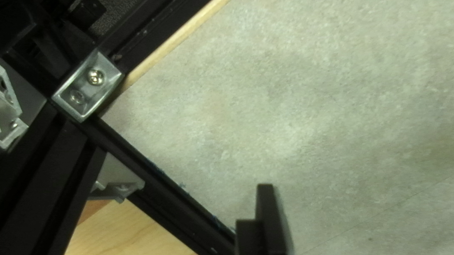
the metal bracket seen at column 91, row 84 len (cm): 3
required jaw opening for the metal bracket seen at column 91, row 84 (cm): 2
